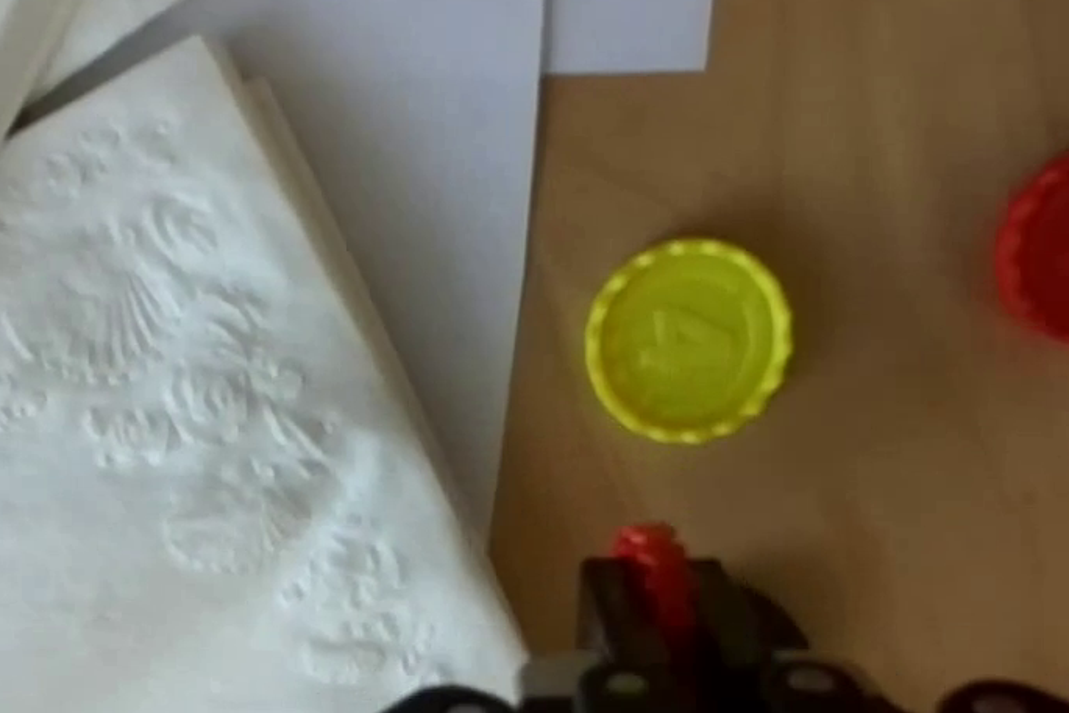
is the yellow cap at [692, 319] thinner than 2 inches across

Yes

